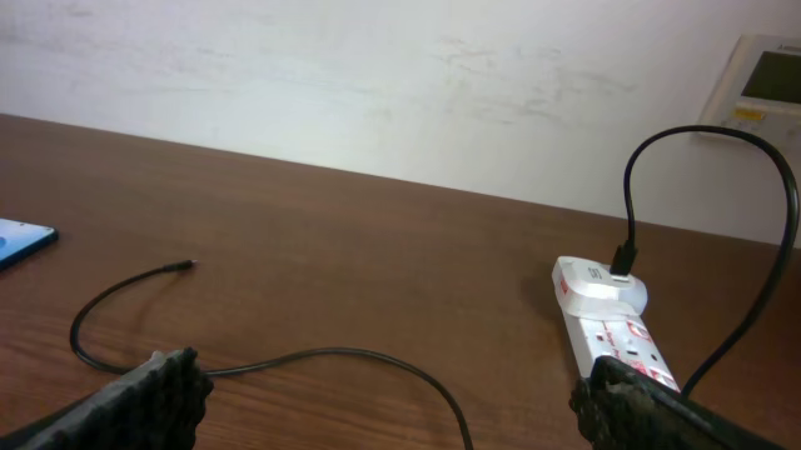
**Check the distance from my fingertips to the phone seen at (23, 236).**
45.0 cm

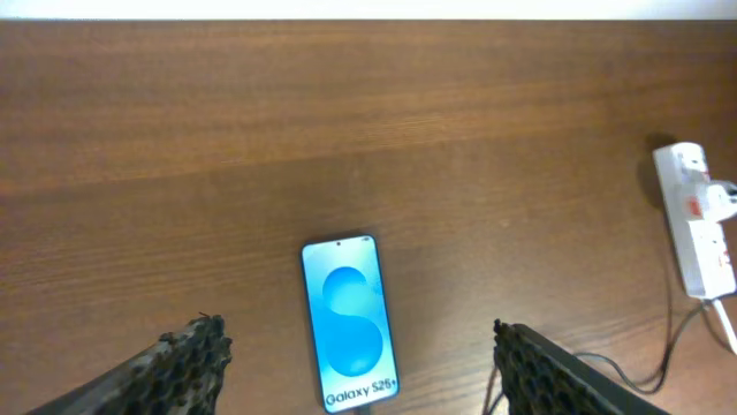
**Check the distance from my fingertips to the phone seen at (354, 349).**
27.7 cm

